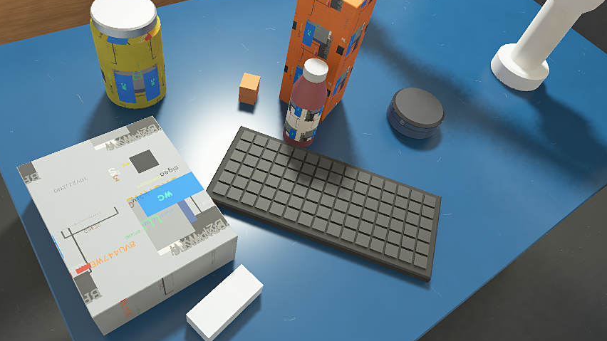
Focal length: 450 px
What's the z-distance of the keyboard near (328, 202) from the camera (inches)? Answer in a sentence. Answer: It's about 22.9 in away.
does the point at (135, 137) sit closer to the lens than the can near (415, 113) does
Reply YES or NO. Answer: YES
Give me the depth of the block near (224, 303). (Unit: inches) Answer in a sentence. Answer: It's 18.7 in away.
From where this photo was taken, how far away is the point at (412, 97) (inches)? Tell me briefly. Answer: Estimated at 27.6 in.
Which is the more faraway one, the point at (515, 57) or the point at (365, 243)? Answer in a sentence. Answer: The point at (515, 57) is further.
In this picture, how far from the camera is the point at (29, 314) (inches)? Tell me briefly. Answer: Depth: 40.8 in.
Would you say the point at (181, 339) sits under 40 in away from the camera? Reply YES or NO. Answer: YES
